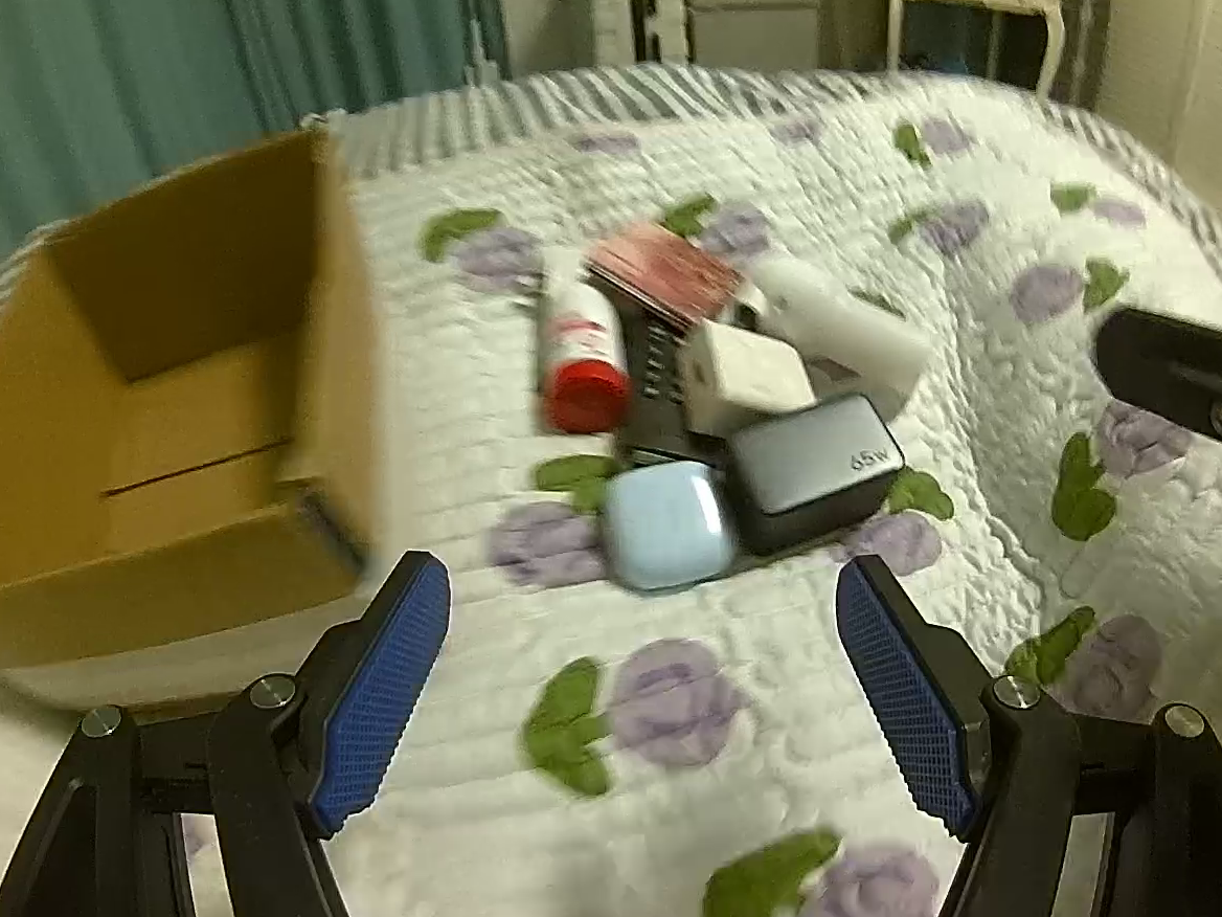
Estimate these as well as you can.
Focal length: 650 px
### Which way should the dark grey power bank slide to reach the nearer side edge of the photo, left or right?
right

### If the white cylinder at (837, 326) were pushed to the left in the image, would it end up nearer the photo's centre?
yes

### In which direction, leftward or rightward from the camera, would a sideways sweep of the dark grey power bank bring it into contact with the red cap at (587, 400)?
leftward

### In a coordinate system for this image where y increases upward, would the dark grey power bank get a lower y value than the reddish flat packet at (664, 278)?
yes

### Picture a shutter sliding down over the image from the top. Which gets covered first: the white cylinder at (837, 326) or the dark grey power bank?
the white cylinder

